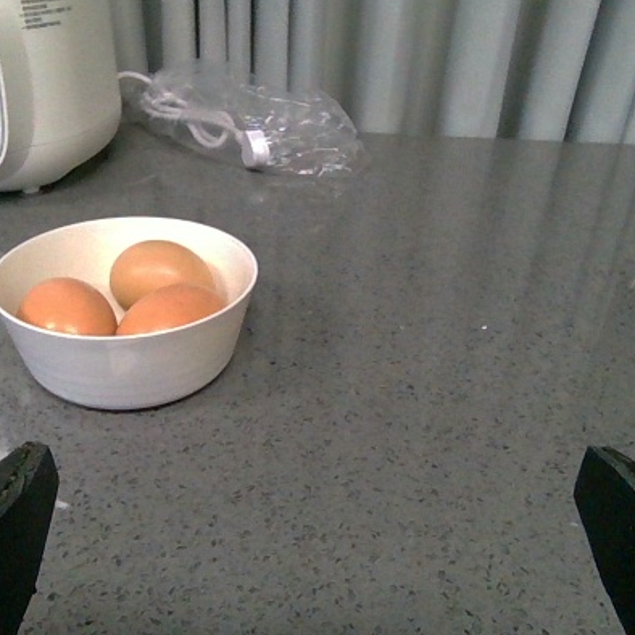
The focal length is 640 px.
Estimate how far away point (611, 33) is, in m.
0.628
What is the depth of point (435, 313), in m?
0.355
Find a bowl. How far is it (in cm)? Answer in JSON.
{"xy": [152, 368], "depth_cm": 25.5}
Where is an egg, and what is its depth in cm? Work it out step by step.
Pixel: (63, 303)
Opposite edges: (23, 299), (113, 311)
Span in the image = sqrt((113 - 23)^2 + (311 - 299)^2) = 91 px
Real span ≈ 3.8 cm
Distance = focal length * real span / span in the image = 640 * 3.8 / 91 = 26.7 cm
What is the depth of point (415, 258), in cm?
41.8
